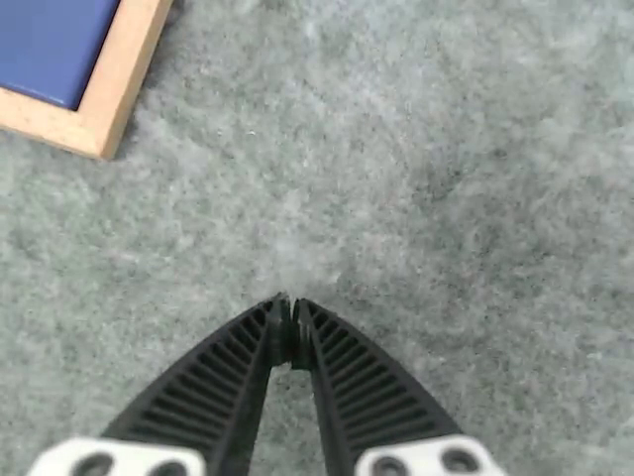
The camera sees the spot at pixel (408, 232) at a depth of 14.3 cm.
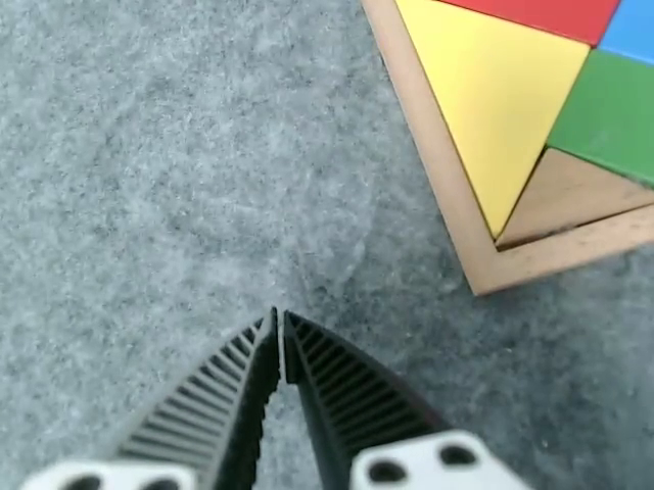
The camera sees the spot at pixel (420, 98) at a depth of 15.3 cm.
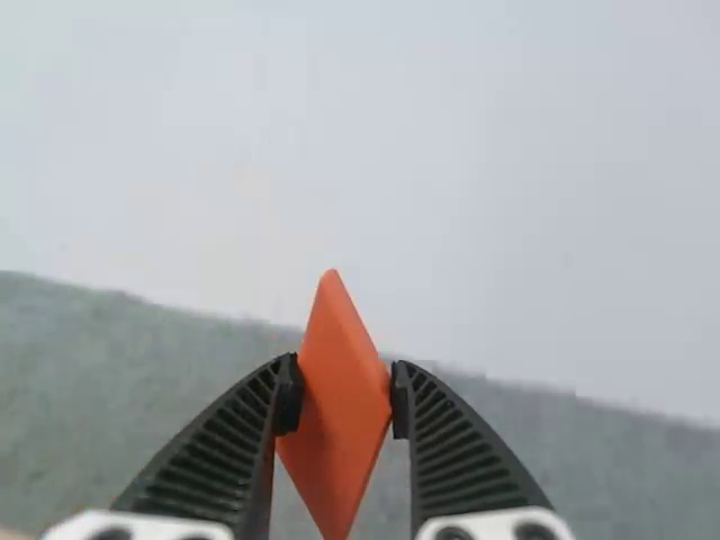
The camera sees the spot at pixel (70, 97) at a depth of 42.0 cm.
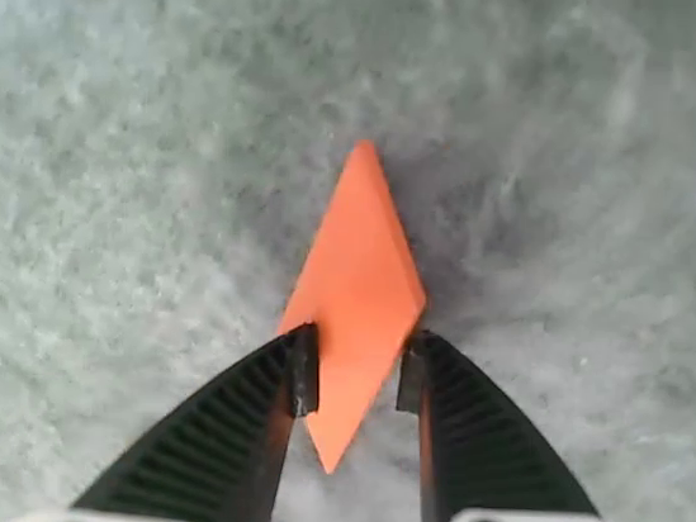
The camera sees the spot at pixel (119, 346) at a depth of 15.1 cm.
